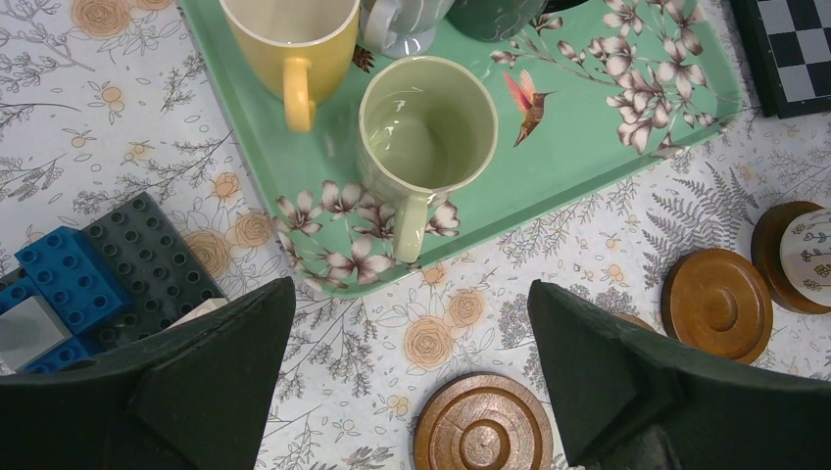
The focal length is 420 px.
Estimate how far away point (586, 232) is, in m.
0.37
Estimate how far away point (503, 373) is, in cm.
34.1
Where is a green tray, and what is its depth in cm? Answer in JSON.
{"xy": [636, 69], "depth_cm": 40.0}
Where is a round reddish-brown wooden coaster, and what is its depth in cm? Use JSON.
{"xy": [716, 307], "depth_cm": 38.1}
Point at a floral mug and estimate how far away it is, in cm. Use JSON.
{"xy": [806, 239], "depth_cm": 36.3}
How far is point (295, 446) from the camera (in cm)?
30.4
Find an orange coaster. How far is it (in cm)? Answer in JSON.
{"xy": [771, 225], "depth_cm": 39.7}
